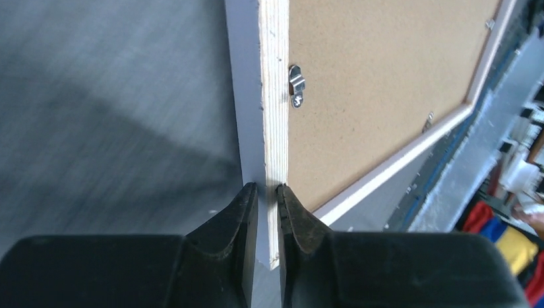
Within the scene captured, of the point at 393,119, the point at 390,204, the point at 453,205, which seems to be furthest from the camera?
the point at 453,205

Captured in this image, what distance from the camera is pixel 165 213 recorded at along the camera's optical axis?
130mm

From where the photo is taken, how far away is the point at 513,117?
0.731 m

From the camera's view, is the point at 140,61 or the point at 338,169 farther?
the point at 338,169

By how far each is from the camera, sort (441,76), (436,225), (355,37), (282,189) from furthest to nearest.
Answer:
(436,225), (441,76), (355,37), (282,189)

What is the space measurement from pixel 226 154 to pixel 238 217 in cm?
5.1

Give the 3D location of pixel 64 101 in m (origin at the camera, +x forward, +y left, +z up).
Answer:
(0.087, 0.064, 0.016)

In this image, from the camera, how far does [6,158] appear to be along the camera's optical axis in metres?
0.082

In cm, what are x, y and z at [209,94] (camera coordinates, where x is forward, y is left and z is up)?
(12.0, 2.6, 2.5)

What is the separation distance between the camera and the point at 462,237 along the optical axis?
0.034 meters

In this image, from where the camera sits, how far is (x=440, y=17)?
235mm

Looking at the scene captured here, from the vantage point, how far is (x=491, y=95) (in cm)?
47.3

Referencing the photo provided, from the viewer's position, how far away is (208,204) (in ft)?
0.482

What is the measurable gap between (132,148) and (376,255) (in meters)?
0.100

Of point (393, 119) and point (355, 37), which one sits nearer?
point (355, 37)

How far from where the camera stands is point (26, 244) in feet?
0.108

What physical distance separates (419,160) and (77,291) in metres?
0.388

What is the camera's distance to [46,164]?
0.090 metres

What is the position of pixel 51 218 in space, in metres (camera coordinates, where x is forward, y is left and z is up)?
(0.098, 0.077, -0.023)

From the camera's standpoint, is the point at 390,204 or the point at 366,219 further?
the point at 390,204

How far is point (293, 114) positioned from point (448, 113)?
28.5cm

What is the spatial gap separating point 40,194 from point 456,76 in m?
0.377

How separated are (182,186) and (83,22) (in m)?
0.073
